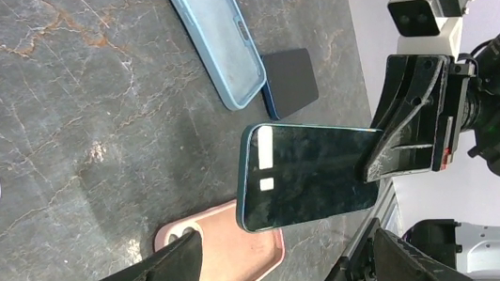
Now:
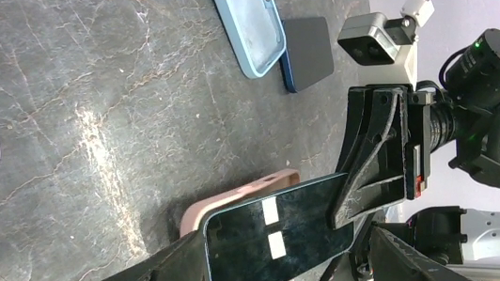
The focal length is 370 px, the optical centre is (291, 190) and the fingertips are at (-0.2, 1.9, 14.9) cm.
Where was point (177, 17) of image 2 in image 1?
[159, 62]
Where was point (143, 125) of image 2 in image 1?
[129, 159]
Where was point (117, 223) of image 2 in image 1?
[107, 247]
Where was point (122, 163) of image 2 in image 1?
[111, 194]
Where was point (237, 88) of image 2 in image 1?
[220, 120]
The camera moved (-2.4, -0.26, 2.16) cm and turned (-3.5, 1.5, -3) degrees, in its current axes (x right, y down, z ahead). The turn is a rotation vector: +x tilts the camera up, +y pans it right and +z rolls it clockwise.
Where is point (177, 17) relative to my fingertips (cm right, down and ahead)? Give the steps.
In image 1: (159, 62)
Lens distortion: small
Corrected for the turn = (159, 62) rotated by (3.5, -1.5, 3) degrees = (152, 27)
Disparity in x = 152 - 177 = -25 px
Pixels from centre = 152 - 291 = -139 px
Depth = (focal length × move right - pixels from centre × move ahead) / disparity = (370 × (-2.4) - (-139) × 2.16) / (-25) = (-888 - (-300.24)) / (-25) = -587.76 / (-25) = 23.5 cm
Right of the camera = (x - centre x) × depth / focal length = (177 - 291) × 23.5 / 370 = -7.2 cm
Down from the camera = (y - centre y) × depth / focal length = (17 - 190) × 23.5 / 370 = -11.0 cm
From the fingertips = (right, down, depth) - fingertips = (-7.2, -11.0, 23.5) - (-0.2, 1.9, 14.9) = (-7.0, -12.9, 8.6) cm
Would closing now pinch that exact spot? no
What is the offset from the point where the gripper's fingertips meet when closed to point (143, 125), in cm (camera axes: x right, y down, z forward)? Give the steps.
In image 1: (129, 159)
Lens distortion: small
Corrected for the turn = (129, 159) rotated by (3.5, -1.5, 3) degrees = (118, 127)
Disparity in x = 118 - 143 = -25 px
Pixels from centre = 118 - 291 = -173 px
Depth = (focal length × move right - pixels from centre × move ahead) / disparity = (370 × (-2.4) - (-173) × 2.16) / (-25) = (-888 - (-373.68)) / (-25) = -514.32 / (-25) = 20.6 cm
Right of the camera = (x - centre x) × depth / focal length = (143 - 291) × 20.6 / 370 = -8.2 cm
Down from the camera = (y - centre y) × depth / focal length = (125 - 190) × 20.6 / 370 = -3.6 cm
From the fingertips = (right, down, depth) - fingertips = (-8.2, -3.6, 20.6) - (-0.2, 1.9, 14.9) = (-8.0, -5.5, 5.7) cm
Would closing now pinch that exact spot? no
